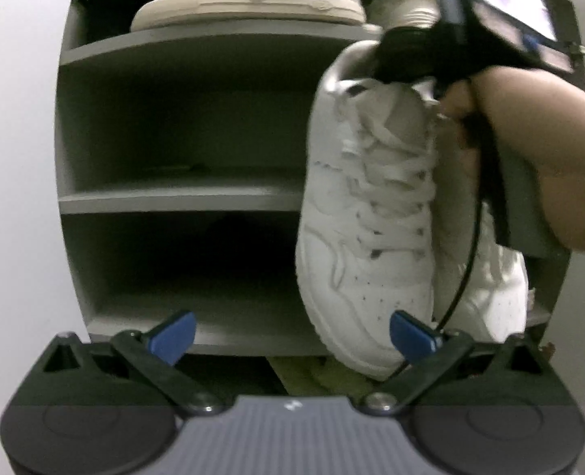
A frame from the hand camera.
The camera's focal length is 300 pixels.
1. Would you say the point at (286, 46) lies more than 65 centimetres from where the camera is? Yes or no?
No
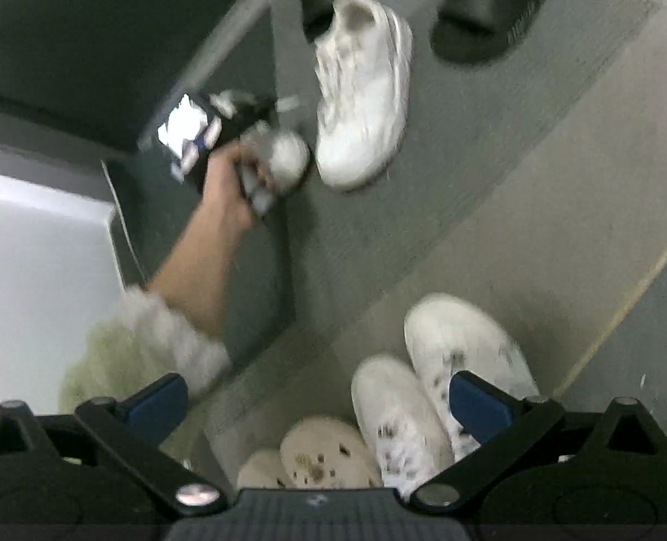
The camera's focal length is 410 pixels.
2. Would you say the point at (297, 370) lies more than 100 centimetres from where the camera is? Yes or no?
No
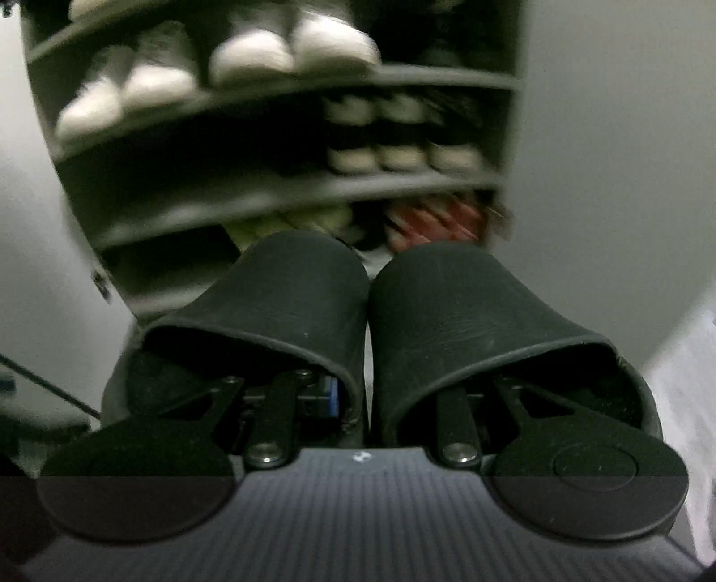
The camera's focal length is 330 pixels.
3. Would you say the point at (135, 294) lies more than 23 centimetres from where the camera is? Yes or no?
Yes
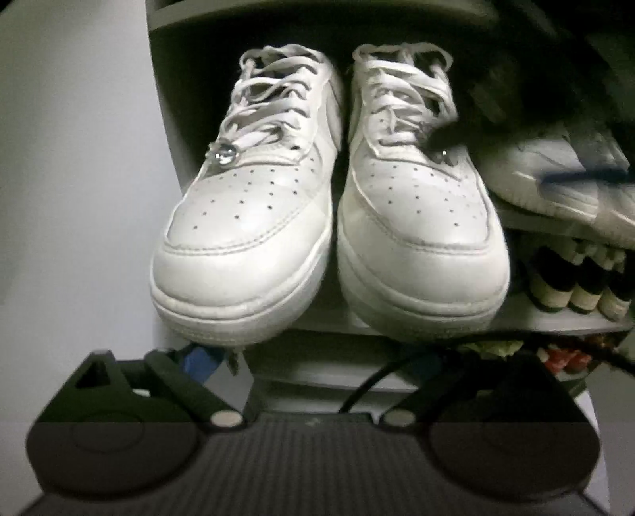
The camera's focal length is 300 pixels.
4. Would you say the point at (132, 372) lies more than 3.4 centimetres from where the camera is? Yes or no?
Yes
